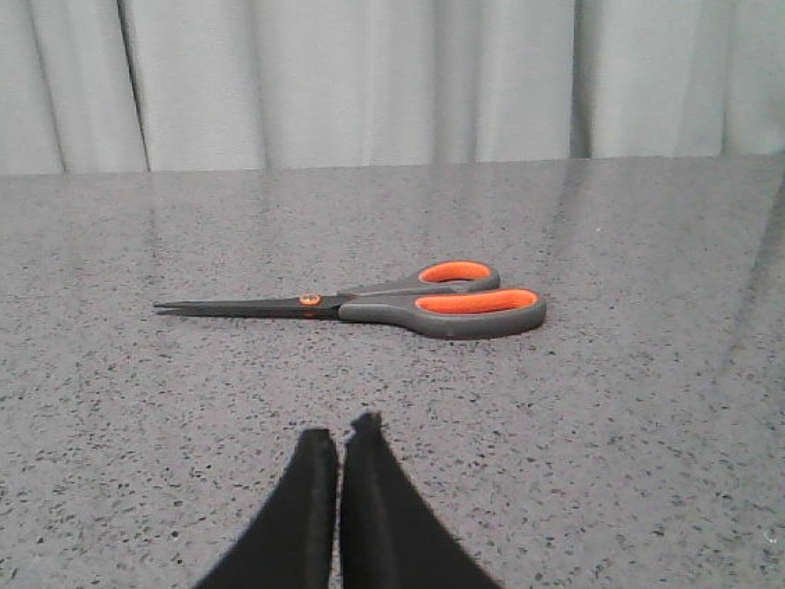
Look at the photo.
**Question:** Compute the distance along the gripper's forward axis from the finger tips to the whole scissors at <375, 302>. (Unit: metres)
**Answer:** ~0.228 m.

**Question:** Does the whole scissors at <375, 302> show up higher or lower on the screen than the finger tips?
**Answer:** Higher.

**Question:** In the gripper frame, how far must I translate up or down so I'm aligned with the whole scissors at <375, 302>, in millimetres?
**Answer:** Down by 60 mm.

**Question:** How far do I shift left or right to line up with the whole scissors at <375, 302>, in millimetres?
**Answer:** Right by 21 mm.

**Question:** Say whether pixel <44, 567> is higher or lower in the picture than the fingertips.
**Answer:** Lower.

